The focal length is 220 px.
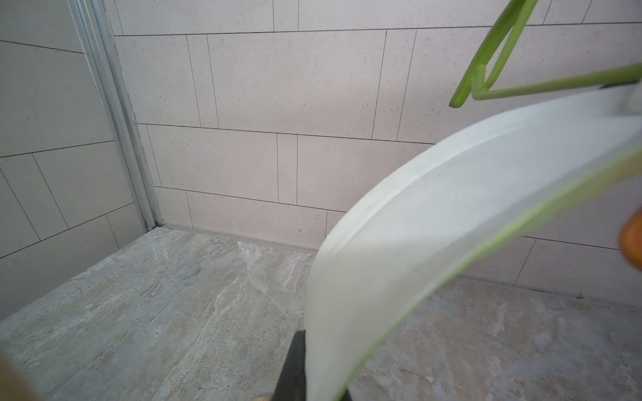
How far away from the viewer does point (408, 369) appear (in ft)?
0.78

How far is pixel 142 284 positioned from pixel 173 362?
0.15 metres

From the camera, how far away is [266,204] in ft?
1.44

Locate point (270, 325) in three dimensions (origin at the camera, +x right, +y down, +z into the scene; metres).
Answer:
(-0.052, 0.135, 0.281)

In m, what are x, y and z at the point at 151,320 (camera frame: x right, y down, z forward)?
(-0.203, 0.131, 0.283)

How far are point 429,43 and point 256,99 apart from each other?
0.26 metres

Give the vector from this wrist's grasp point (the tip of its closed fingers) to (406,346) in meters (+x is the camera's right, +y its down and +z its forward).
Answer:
(0.109, 0.097, 0.164)

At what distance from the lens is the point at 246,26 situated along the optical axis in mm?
334

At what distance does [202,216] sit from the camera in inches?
19.26

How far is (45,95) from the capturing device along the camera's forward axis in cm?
31.8

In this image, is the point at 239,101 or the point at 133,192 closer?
the point at 239,101

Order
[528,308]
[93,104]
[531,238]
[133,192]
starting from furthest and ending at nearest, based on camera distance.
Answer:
[133,192], [93,104], [531,238], [528,308]

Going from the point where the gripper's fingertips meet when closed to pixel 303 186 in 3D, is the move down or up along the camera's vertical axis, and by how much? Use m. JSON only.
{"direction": "up", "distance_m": 0.090}

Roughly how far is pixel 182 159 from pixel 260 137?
0.18 meters

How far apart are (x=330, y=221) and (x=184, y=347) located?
0.27 metres

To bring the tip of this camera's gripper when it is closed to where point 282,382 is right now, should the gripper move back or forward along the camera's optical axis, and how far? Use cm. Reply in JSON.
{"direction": "back", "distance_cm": 3.1}

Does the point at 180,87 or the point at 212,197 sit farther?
the point at 212,197

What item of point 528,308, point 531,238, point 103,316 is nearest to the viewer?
point 103,316

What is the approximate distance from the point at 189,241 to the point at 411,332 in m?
0.40

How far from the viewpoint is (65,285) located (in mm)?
330

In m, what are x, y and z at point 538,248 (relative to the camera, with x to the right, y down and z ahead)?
(0.353, 0.056, 0.348)

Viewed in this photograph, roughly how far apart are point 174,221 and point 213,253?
0.596ft

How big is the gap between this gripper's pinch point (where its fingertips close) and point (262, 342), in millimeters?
199

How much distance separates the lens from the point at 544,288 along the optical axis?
1.199 feet

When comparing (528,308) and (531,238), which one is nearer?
(528,308)

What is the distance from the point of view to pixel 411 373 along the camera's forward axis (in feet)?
0.77

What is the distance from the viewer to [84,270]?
1.306ft
